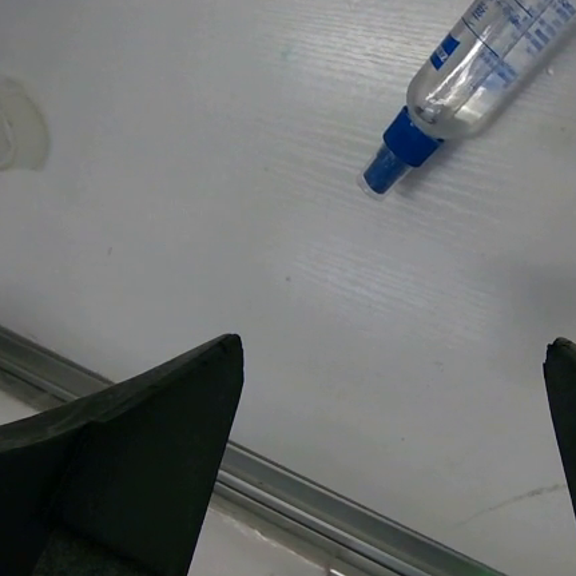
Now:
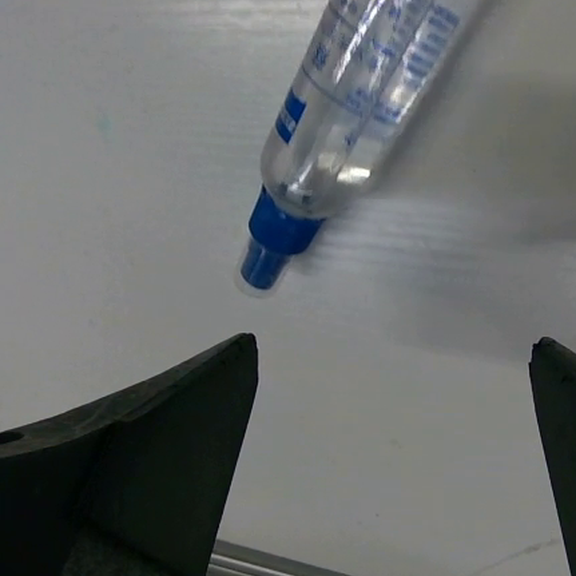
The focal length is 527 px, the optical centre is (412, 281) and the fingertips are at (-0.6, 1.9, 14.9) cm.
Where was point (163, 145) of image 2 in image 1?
[328, 73]
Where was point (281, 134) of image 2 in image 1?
[434, 63]
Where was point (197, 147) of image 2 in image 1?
[353, 79]
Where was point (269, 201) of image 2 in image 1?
[406, 116]
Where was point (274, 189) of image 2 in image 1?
[413, 108]
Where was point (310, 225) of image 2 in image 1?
[431, 143]
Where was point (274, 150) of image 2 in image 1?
[423, 77]
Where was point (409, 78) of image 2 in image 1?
[531, 48]
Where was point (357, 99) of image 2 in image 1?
[489, 55]
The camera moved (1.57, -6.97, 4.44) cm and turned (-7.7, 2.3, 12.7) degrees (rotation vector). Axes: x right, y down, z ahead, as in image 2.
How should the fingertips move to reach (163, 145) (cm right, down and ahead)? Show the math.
Match in image 1: (328, 73)
Lens distortion: small
Corrected for the turn = (328, 73) rotated by (7.7, -2.3, -12.7) degrees = (245, 13)
Parallax in y = 13 - 145 = -132 px
Pixels from centre = 13 - 281 = -268 px
Depth = (focal length * move down - pixels from centre * move ahead) / parallax = (527 * (-6.97) - (-268) * 4.44) / (-132) = (-3673.19 - (-1189.92)) / (-132) = -2483.27 / (-132) = 18.8 cm
Right of the camera = (x - centre x) * depth / focal length = (163 - 412) * 18.8 / 527 = -8.9 cm
Down from the camera = (y - centre y) * depth / focal length = (145 - 281) * 18.8 / 527 = -4.9 cm
Offset = (right, down, depth) - fingertips = (-8.9, -4.9, 18.8) - (-0.6, 1.9, 14.9) = (-8.3, -6.8, 3.9) cm
Would closing now pinch that exact spot? no
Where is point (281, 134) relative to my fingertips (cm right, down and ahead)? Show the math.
Match in image 1: (434, 63)
Lens distortion: small
Corrected for the turn = (434, 63) rotated by (7.7, -2.3, -12.7) degrees = (354, -22)
Parallax in y = -22 - 134 = -156 px
Pixels from centre = -22 - 281 = -303 px
Depth = (focal length * move down - pixels from centre * move ahead) / parallax = (527 * (-6.97) - (-303) * 4.44) / (-156) = (-3673.19 - (-1345.32)) / (-156) = -2327.87 / (-156) = 14.9 cm
Right of the camera = (x - centre x) * depth / focal length = (281 - 412) * 14.9 / 527 = -3.7 cm
Down from the camera = (y - centre y) * depth / focal length = (134 - 281) * 14.9 / 527 = -4.2 cm
Offset = (right, down, depth) - fingertips = (-3.7, -4.2, 14.9) - (-0.6, 1.9, 14.9) = (-3.1, -6.1, 0.0) cm
Would closing now pinch that exact spot? no
